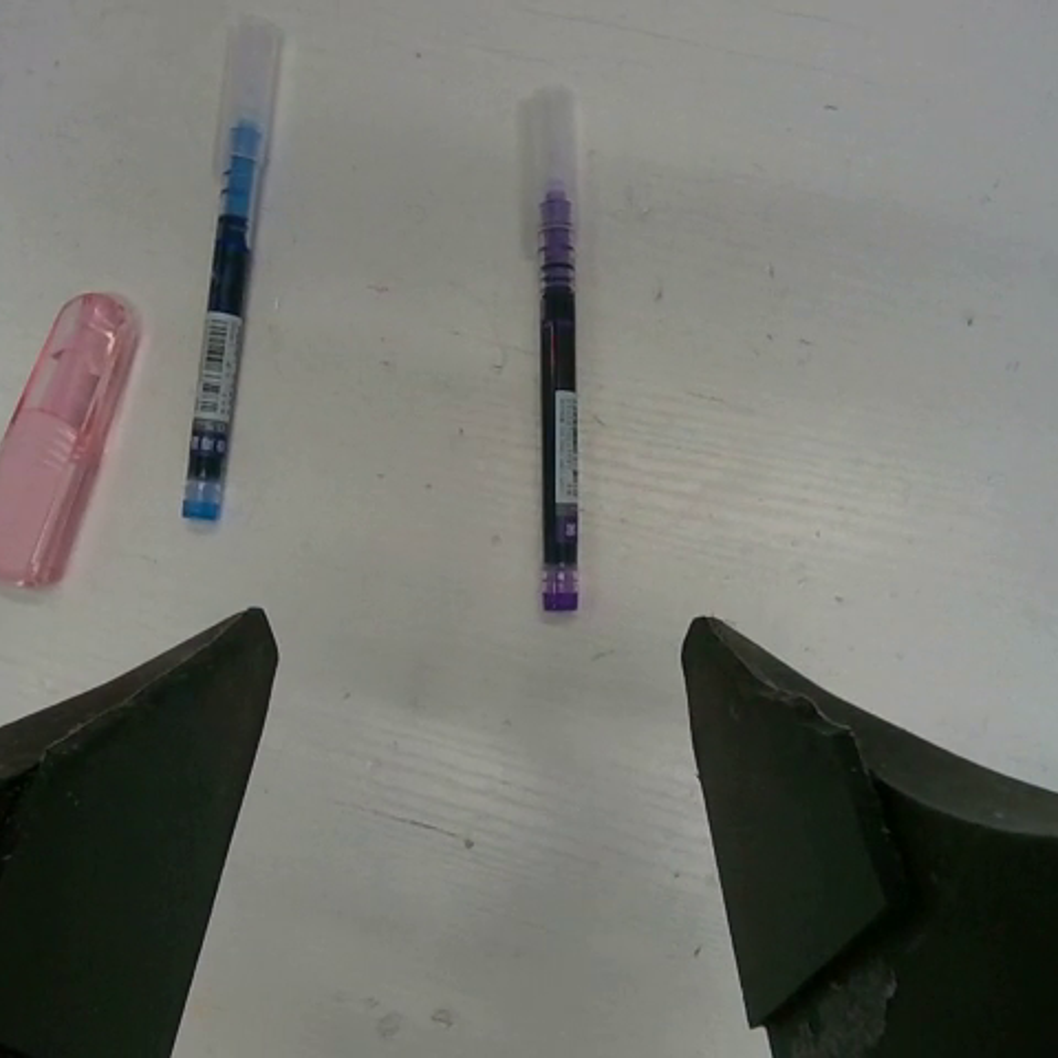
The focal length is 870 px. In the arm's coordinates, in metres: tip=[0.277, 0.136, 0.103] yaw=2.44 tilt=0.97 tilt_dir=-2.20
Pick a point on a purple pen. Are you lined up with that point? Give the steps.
Purple pen: at (552, 109)
Spot straight below the gripper: (525, 627)
Offset right in the picture ≈ 0.008 m
Offset up in the picture ≈ 0.144 m
Picture right, in the arm's axes = (cos(yaw), sin(yaw)) = (cos(2.44), sin(2.44)) = (-0.764, 0.645)
Picture up, in the arm's axes = (-sin(yaw), cos(yaw)) = (-0.645, -0.764)
Move = offset right · picture right + offset up · picture up = 0.008 · (-0.764, 0.645) + 0.144 · (-0.645, -0.764) = (-0.099, -0.105) m
Target = tip + move = (0.277, 0.136) + (-0.099, -0.105) = (0.178, 0.031) m
Length of the move = √((-0.099)² + (-0.105)²) = 0.144 m
Lined up (within 0.02 m)? 0.144 ≥ 0.02, so no
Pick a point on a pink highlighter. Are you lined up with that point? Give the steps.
Pink highlighter: at (34, 497)
Spot straight below the gripper: (525, 627)
Offset right in the picture ≈ -0.136 m
Offset up in the picture ≈ 0.036 m
Picture right, in the arm's axes = (cos(yaw), sin(yaw)) = (cos(2.44), sin(2.44)) = (-0.764, 0.645)
Picture up, in the arm's axes = (-sin(yaw), cos(yaw)) = (-0.645, -0.764)
Move = offset right · picture right + offset up · picture up = -0.136 · (-0.764, 0.645) + 0.036 · (-0.645, -0.764) = (0.081, -0.115) m
Target = tip + move = (0.277, 0.136) + (0.081, -0.115) = (0.358, 0.021) m
Length of the move = √(0.081² + (-0.115)²) = 0.141 m
Lined up (within 0.02 m)? 0.141 ≥ 0.02, so no
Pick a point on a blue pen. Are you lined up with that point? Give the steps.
Blue pen: at (254, 45)
Spot straight below the gripper: (525, 627)
Offset right in the picture ≈ -0.079 m
Offset up in the picture ≈ 0.168 m
Picture right, in the arm's axes = (cos(yaw), sin(yaw)) = (cos(2.44), sin(2.44)) = (-0.764, 0.645)
Picture up, in the arm's axes = (-sin(yaw), cos(yaw)) = (-0.645, -0.764)
Move = offset right · picture right + offset up · picture up = -0.079 · (-0.764, 0.645) + 0.168 · (-0.645, -0.764) = (-0.048, -0.179) m
Target = tip + move = (0.277, 0.136) + (-0.048, -0.179) = (0.229, -0.043) m
Length of the move = √((-0.048)² + (-0.179)²) = 0.185 m
Lined up (within 0.02 m)? 0.185 ≥ 0.02, so no
